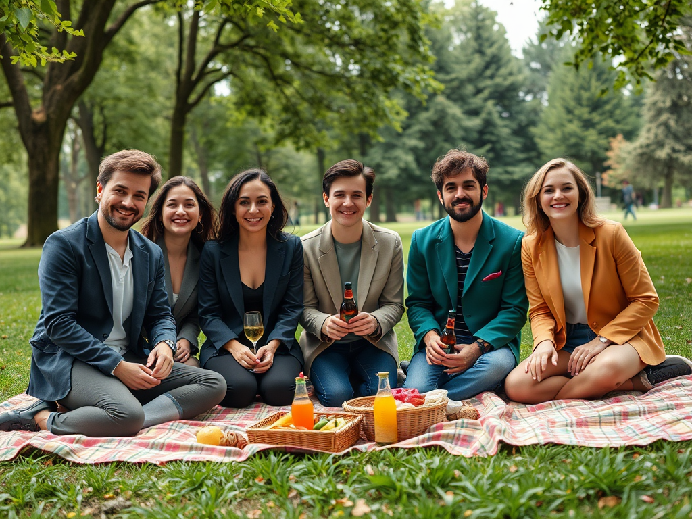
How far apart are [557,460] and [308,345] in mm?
2519

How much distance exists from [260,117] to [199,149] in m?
21.4

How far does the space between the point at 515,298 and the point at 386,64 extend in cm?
1296

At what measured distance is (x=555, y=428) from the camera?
13.1 ft

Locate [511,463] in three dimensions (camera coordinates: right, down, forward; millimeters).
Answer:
(919, 1137, 3365)

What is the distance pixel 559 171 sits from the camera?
15.7 feet

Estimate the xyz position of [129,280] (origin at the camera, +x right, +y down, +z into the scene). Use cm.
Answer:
(-169, 16, 471)

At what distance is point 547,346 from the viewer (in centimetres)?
468

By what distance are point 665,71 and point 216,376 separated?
139 feet

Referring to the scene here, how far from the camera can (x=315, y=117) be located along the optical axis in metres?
20.8

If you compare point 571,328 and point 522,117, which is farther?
point 522,117

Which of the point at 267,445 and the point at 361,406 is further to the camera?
the point at 361,406

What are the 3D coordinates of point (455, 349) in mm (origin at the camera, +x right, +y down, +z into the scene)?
(896, 736, 4938)

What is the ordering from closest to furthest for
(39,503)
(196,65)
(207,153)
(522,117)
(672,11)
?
(39,503) < (672,11) < (196,65) < (207,153) < (522,117)

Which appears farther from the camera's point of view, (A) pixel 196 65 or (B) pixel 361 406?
(A) pixel 196 65

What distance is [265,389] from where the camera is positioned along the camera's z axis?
16.6 ft

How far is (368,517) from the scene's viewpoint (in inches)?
111

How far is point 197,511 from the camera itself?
301 cm

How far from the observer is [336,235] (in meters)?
5.41

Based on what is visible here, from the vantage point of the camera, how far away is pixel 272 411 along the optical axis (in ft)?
16.2

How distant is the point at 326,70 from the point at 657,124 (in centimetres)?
2980

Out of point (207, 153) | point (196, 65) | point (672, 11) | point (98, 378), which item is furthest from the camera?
point (207, 153)

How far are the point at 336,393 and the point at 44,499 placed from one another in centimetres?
230
